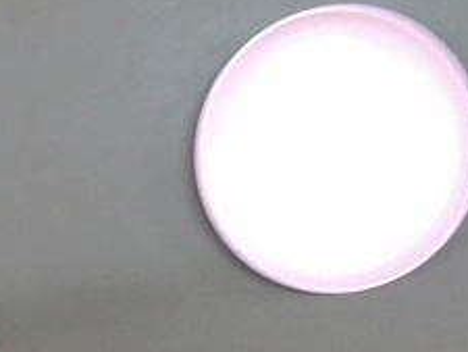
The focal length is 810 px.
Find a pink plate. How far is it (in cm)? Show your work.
Pixel: (340, 144)
Edges: (340, 5), (340, 292)
Span in pixels = 292 − 5 = 287 px
Real span ≈ 19.9 cm
Depth = focal length × real span ÷ span in pixels = 810 × 19.9 ÷ 287 = 56.2 cm
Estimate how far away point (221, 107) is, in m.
0.566
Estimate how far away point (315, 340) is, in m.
0.604
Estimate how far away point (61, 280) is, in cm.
60.2
